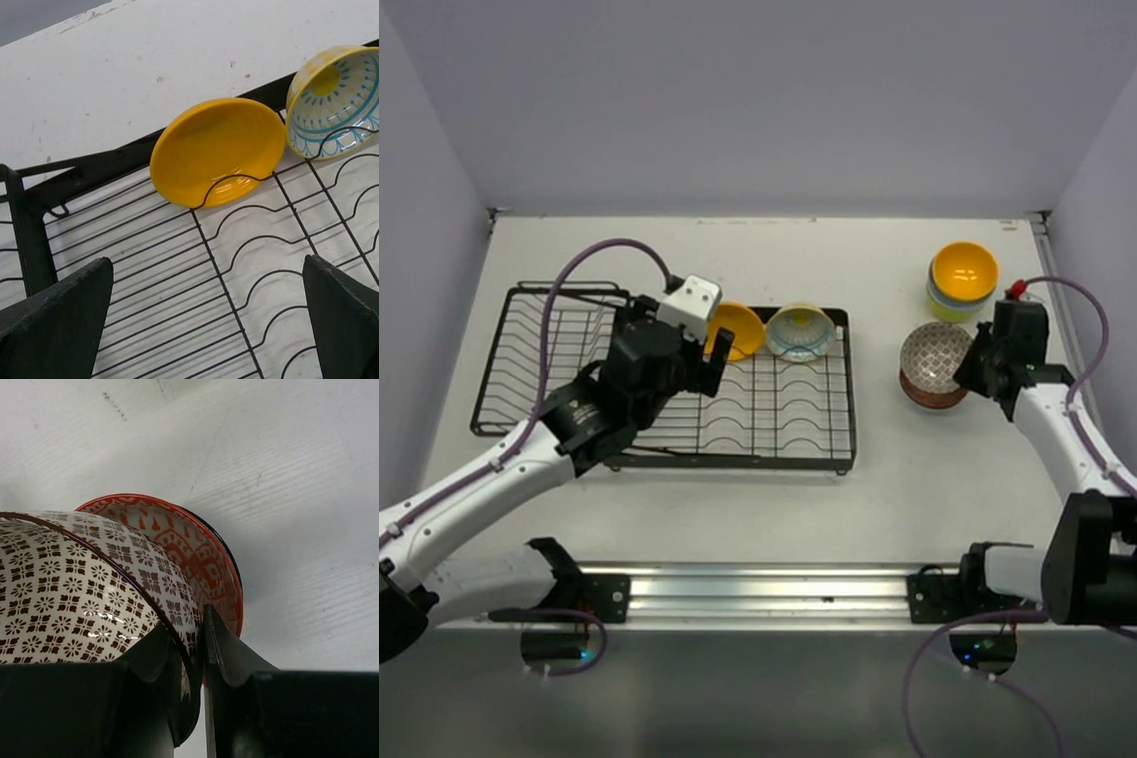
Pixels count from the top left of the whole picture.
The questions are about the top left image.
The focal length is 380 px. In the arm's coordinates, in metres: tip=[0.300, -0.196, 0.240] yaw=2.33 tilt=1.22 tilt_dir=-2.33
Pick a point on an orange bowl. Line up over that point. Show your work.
Orange bowl: at (219, 152)
Going straight down, the gripper lands at: (250, 311)
Gap right in the image ≈ -0.023 m
Gap up in the image ≈ 0.139 m
Image right, in the arm's axes = (cos(yaw), sin(yaw)) = (cos(2.33), sin(2.33)) = (-0.688, 0.725)
Image up, in the arm's axes = (-sin(yaw), cos(yaw)) = (-0.725, -0.688)
Move = gap right · image right + gap up · image up = -0.023 · (-0.688, 0.725) + 0.139 · (-0.725, -0.688) = (-0.085, -0.112) m
New position = tip + move = (0.300, -0.196) + (-0.085, -0.112) = (0.215, -0.308) m
Length of the move = √((-0.085)² + (-0.112)²) = 0.141 m
Lined up to begin with (within 0.02 m)? 0.141 ≥ 0.02, so no
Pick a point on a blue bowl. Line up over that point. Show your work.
Blue bowl: at (347, 99)
Going straight down, the gripper lands at: (250, 311)
Gap right in the image ≈ 0.106 m
Gap up in the image ≈ 0.205 m
Image right, in the arm's axes = (cos(yaw), sin(yaw)) = (cos(2.33), sin(2.33)) = (-0.688, 0.725)
Image up, in the arm's axes = (-sin(yaw), cos(yaw)) = (-0.725, -0.688)
Move = gap right · image right + gap up · image up = 0.106 · (-0.688, 0.725) + 0.205 · (-0.725, -0.688) = (-0.222, -0.064) m
New position = tip + move = (0.300, -0.196) + (-0.222, -0.064) = (0.078, -0.260) m
Length of the move = √((-0.222)² + (-0.064)²) = 0.231 m
Lined up to begin with (within 0.02 m)? 0.231 ≥ 0.02, so no
